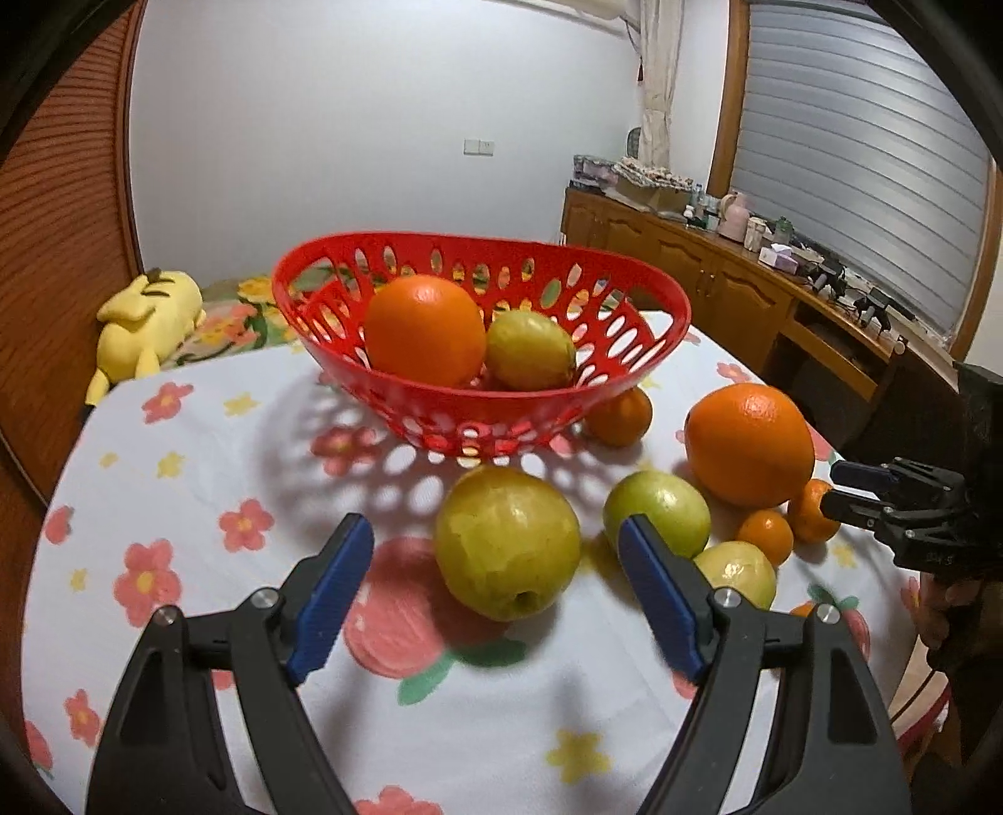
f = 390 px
[request] Which is the far one, the red basket or the yellow-green fruit at pixel (x=506, y=530)?
[reply] The more distant is the red basket.
[request] What's the actual width across the yellow-green fruit at pixel (x=506, y=530) in cm?
[reply] The yellow-green fruit at pixel (x=506, y=530): about 5.9 centimeters.
[request] Need depth of the wooden sideboard at pixel (x=757, y=312) from the camera. Give it in cm.
[reply] I'd say 117.9 centimeters.
